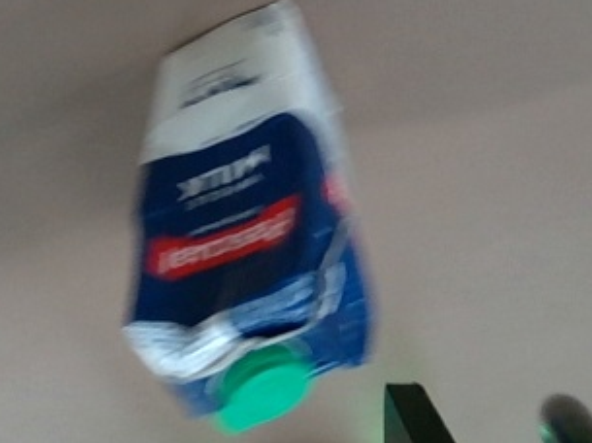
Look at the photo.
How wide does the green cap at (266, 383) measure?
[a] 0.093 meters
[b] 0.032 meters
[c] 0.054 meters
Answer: b
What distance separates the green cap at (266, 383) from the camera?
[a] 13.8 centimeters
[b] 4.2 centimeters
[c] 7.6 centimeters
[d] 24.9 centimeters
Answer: d
